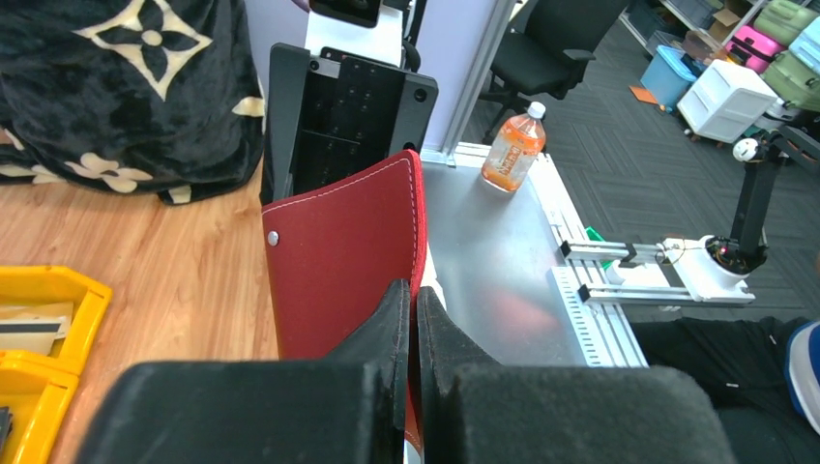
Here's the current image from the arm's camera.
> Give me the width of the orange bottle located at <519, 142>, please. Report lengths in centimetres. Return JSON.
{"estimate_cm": 9.1}
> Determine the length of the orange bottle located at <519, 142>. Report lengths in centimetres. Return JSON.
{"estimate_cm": 20.2}
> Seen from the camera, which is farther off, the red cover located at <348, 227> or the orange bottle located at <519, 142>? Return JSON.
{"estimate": "orange bottle"}
